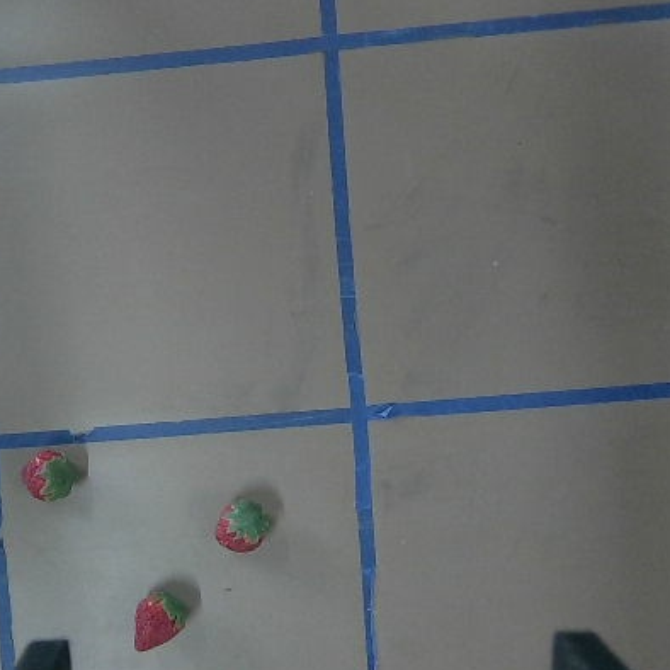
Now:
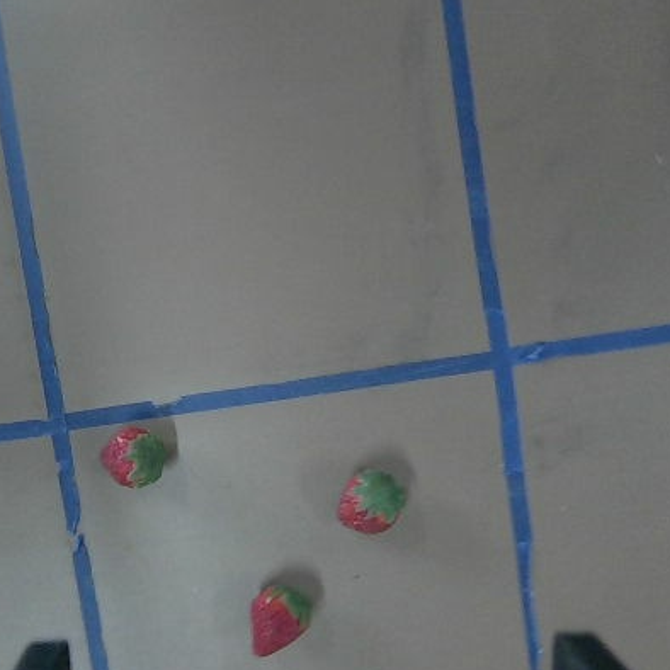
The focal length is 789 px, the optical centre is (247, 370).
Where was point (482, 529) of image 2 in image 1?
[335, 556]
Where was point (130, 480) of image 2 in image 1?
[42, 494]
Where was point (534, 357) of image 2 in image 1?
[386, 415]
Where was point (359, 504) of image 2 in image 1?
[230, 526]
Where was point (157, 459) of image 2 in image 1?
[67, 478]
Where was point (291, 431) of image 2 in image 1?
[183, 462]
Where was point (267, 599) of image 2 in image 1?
[150, 602]
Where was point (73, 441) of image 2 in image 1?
[0, 458]
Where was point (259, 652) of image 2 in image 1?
[139, 647]
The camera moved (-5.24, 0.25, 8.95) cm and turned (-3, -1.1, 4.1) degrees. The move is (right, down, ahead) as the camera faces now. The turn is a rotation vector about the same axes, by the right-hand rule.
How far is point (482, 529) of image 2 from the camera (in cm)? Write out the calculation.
In image 1: (335, 556)
Lens distortion: small
Without the rotation = (335, 556) rotated by (3, 1.1, -4.1) degrees = (361, 506)
Disparity in x = 361 − 482 = -121 px
Pixels from centre = 361 − 247 = 114 px
Depth = (focal length × move right − pixels from centre × move ahead) / disparity = (789 × (-5.24) − 114 × 8.95) / (-121) = (-4134.36 − 1020.3) / (-121) = -5154.66 / (-121) = 42.6 cm
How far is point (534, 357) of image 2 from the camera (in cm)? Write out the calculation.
In image 1: (386, 415)
Lens distortion: small
Without the rotation = (386, 415) rotated by (3, 1.1, -4.1) degrees = (403, 363)
Disparity in x = 403 − 534 = -131 px
Pixels from centre = 403 − 247 = 156 px
Depth = (focal length × move right − pixels from centre × move ahead) / disparity = (789 × (-5.24) − 156 × 8.95) / (-131) = (-4134.36 − 1396.2) / (-131) = -5530.56 / (-131) = 42.2 cm
